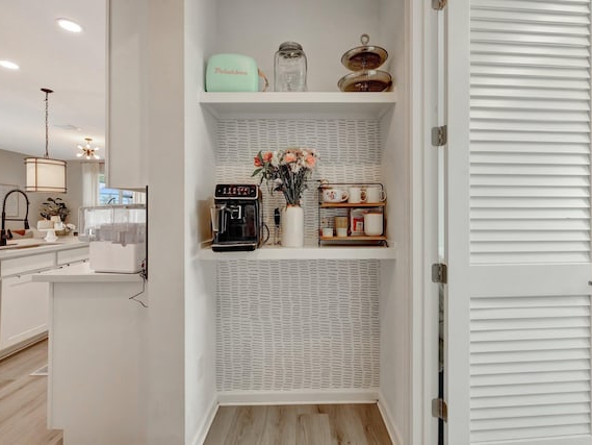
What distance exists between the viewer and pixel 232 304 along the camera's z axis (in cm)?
211

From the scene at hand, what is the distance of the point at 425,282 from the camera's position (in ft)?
4.99

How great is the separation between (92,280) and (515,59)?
2256 mm

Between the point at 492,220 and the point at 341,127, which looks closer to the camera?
the point at 492,220

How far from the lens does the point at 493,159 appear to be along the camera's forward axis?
58.9 inches

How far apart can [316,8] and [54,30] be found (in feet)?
6.64

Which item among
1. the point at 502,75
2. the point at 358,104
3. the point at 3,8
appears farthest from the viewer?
the point at 3,8

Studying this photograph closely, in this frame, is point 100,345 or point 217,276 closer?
point 100,345

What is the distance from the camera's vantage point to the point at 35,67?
3.25m

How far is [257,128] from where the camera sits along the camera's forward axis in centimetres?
207

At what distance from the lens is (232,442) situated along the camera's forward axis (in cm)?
175

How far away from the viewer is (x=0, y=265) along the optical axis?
2975mm

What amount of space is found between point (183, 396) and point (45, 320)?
2.83m

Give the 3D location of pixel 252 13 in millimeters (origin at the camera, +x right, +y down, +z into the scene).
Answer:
(-266, -1280, 2083)

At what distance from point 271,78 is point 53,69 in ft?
8.31

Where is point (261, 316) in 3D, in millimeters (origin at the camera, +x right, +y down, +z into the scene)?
(-211, 579, 2107)

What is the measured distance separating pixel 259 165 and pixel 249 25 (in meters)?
0.95

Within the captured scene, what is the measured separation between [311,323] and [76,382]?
1.27 meters

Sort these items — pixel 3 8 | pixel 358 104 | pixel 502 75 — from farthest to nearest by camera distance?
1. pixel 3 8
2. pixel 358 104
3. pixel 502 75

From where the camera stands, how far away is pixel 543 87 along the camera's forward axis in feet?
4.93

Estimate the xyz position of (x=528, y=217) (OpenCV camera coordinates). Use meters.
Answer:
(1.05, -0.02, 1.51)

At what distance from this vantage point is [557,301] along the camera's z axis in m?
1.53

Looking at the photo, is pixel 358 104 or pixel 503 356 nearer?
pixel 503 356
